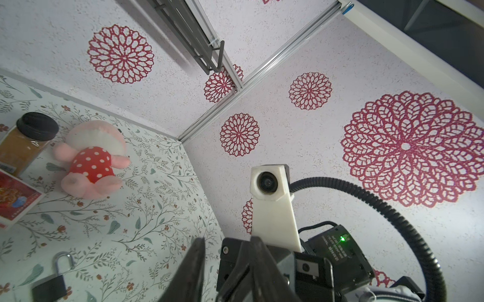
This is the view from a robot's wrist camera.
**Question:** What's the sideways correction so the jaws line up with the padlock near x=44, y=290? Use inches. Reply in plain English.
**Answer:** I need to move sideways to line up with the padlock near x=44, y=290, and the move is 10.0 inches left.

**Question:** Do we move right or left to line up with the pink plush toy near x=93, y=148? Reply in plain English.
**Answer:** To line up with the pink plush toy near x=93, y=148, the gripper must shift left.

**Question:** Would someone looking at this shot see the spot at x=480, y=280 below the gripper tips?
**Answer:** Yes.

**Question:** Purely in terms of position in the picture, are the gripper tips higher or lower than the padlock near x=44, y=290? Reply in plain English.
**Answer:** In the picture, the gripper tips appear higher than the padlock near x=44, y=290.

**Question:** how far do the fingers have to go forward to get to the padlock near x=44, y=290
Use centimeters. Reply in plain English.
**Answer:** The along-axis distance from the fingertips to the padlock near x=44, y=290 works out to 6.9 centimeters.

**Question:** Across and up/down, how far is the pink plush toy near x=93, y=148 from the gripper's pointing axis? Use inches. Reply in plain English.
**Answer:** To line the gripper up with the pink plush toy near x=93, y=148 in its own frame, it should move 11.2 inches left and 2.9 inches down.

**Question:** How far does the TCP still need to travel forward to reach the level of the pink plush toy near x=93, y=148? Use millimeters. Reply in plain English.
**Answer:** To be level with the pink plush toy near x=93, y=148, the gripper must still advance 269 millimeters.

